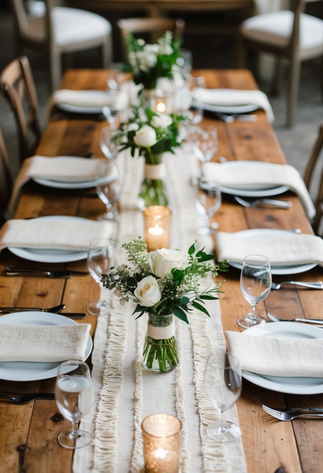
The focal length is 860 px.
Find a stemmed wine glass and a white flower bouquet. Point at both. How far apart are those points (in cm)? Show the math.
Stemmed wine glass: at (74, 400), depth ≈ 152.2 cm
White flower bouquet: at (163, 293), depth ≈ 164.3 cm
Offset in the image plane ≈ 24.0 cm
Depth offset = 164.3 - 152.2 = 12.1 cm
Distance = √(offset in the image plane² + depth offset²) = √(24.0² + 12.1²) = 26.9 cm
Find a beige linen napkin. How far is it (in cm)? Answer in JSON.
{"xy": [260, 177], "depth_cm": 242.7}
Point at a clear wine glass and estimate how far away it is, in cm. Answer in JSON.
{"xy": [223, 393], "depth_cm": 154.4}
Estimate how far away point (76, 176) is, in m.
2.439
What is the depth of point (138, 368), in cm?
174.7
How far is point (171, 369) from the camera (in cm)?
174.4
